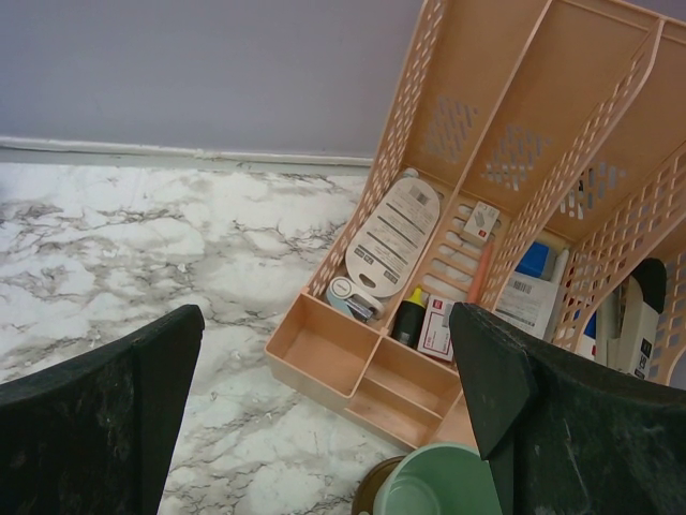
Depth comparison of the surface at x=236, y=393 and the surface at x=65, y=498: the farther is the surface at x=236, y=393.
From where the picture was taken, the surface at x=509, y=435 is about 0.099 m away.
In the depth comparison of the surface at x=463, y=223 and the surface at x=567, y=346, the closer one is the surface at x=567, y=346.
